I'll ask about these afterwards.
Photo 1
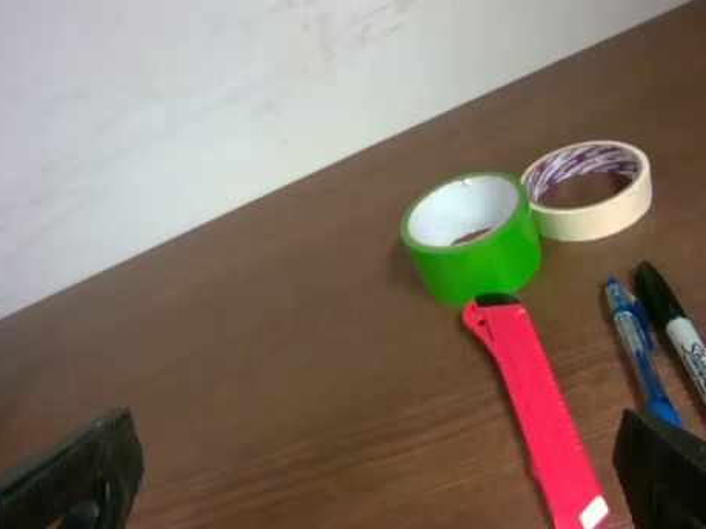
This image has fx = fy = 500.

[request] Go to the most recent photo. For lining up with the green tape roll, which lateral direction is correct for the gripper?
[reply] right
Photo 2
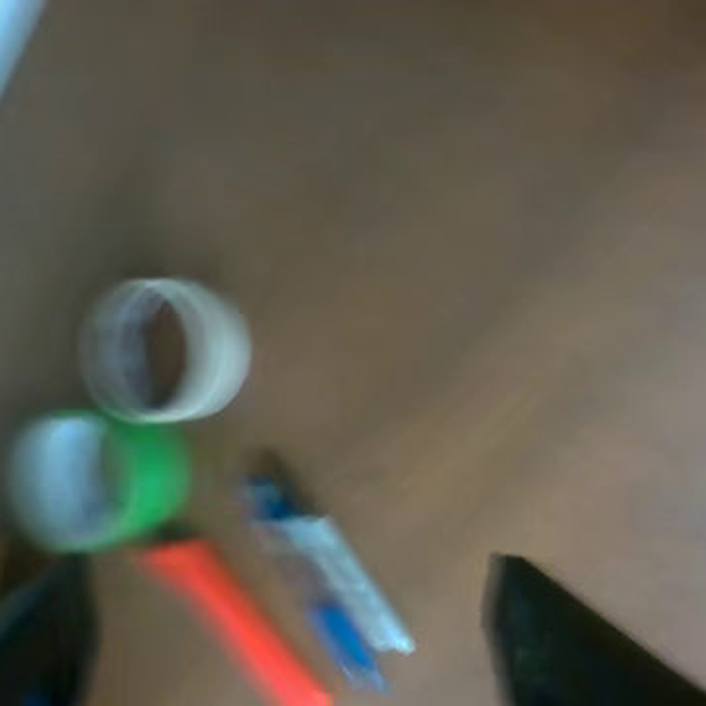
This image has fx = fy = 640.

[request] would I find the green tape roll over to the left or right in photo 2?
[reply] left
